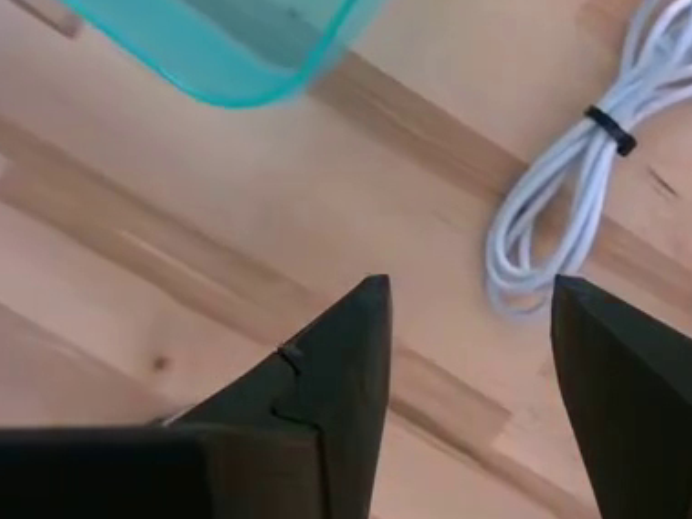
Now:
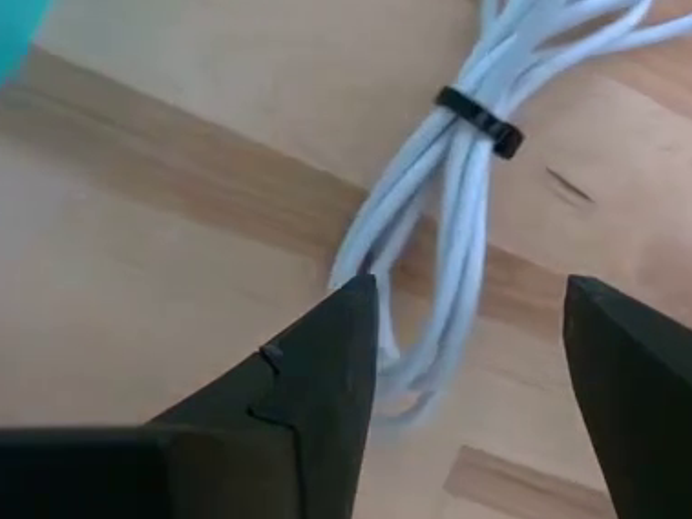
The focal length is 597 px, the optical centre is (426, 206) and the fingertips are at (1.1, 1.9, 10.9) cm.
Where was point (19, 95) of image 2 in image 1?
[333, 76]
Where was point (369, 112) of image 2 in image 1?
[539, 114]
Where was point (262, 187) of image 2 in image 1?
[464, 152]
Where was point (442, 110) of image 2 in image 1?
[588, 119]
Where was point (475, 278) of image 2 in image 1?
[590, 233]
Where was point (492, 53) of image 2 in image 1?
[625, 89]
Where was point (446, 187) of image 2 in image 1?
[581, 170]
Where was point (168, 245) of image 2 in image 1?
[397, 180]
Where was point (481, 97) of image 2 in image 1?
[614, 115]
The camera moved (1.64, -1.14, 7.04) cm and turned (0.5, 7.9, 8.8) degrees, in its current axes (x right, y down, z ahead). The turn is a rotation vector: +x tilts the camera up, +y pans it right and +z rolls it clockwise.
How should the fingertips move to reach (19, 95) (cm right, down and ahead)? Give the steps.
In image 1: (333, 76)
Lens distortion: small
Corrected for the turn = (333, 76) rotated by (-0.5, -7.9, -8.8) degrees = (228, 100)
Parallax in x = 228 - 19 = 209 px
Pixels from centre = 228 - 426 = -198 px
Depth = (focal length × move right - pixels from centre × move ahead) / parallax = (597 × 1.64 - (-198) × 7.04) / 209 = (979.08 - (-1393.92)) / 209 = 2373 / 209 = 11.4 cm
Right of the camera = (x - centre x) × depth / focal length = (19 - 426) × 11.4 / 597 = -7.8 cm
Down from the camera = (y - centre y) × depth / focal length = (95 - 206) × 11.4 / 597 = -2.1 cm
Offset = (right, down, depth) - fingertips = (-7.8, -2.1, 11.4) - (1.1, 1.9, 10.9) = (-8.9, -4.0, 0.5) cm
Between the fingers? no
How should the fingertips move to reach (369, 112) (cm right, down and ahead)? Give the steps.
In image 1: (539, 114)
Lens distortion: small
Corrected for the turn = (539, 114) rotated by (-0.5, -7.9, -8.8) degrees = (441, 111)
Parallax in x = 441 - 369 = 72 px
Pixels from centre = 441 - 426 = 15 px
Depth = (focal length × move right - pixels from centre × move ahead) / parallax = (597 × 1.64 - 15 × 7.04) / 72 = (979.08 - 105.6) / 72 = 873.48 / 72 = 12.1 cm
Right of the camera = (x - centre x) × depth / focal length = (369 - 426) × 12.1 / 597 = -1.2 cm
Down from the camera = (y - centre y) × depth / focal length = (112 - 206) × 12.1 / 597 = -1.9 cm
Offset = (right, down, depth) - fingertips = (-1.2, -1.9, 12.1) - (1.1, 1.9, 10.9) = (-2.3, -3.8, 1.2) cm
Between the fingers? no
